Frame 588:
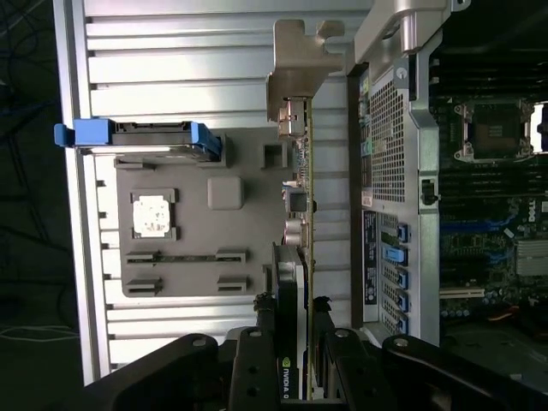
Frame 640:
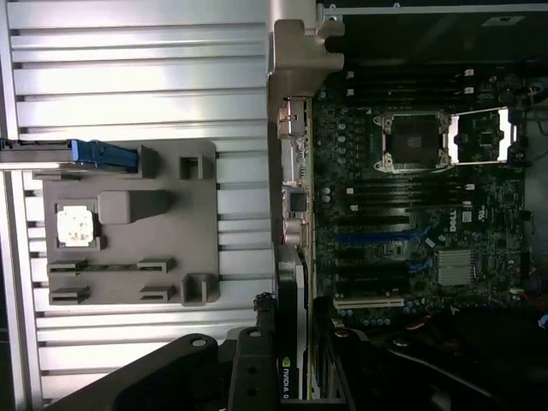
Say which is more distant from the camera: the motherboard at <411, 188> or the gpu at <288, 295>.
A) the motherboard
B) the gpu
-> A) the motherboard
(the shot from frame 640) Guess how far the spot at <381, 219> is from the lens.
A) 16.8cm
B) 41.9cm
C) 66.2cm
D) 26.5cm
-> B) 41.9cm
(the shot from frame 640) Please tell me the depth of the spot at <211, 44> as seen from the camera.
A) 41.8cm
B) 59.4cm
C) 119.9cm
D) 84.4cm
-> A) 41.8cm
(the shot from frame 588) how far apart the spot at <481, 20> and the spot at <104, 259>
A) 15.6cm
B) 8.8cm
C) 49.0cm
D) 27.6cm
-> C) 49.0cm
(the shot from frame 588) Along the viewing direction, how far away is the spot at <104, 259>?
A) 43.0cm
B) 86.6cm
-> A) 43.0cm
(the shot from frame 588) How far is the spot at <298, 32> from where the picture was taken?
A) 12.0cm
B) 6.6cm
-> A) 12.0cm
